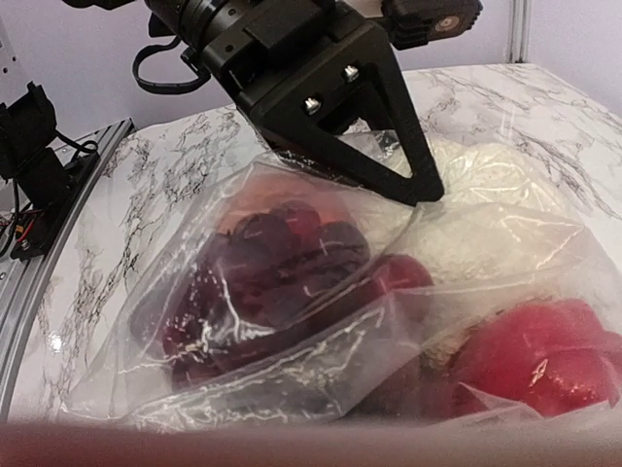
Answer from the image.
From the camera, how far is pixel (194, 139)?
15.4 inches.
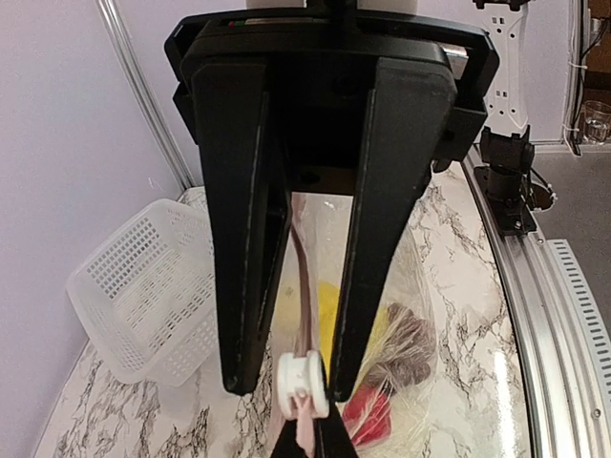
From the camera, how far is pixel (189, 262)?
23.1 inches.
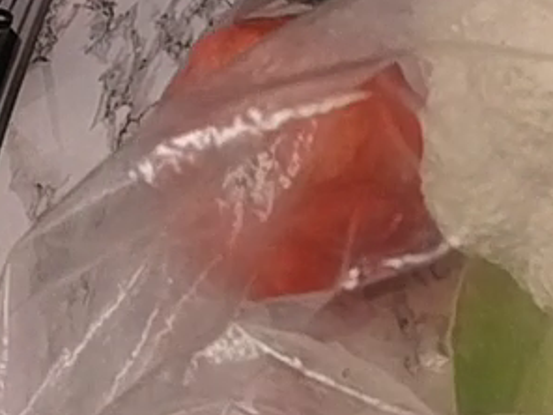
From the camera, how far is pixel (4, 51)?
17.5 inches.
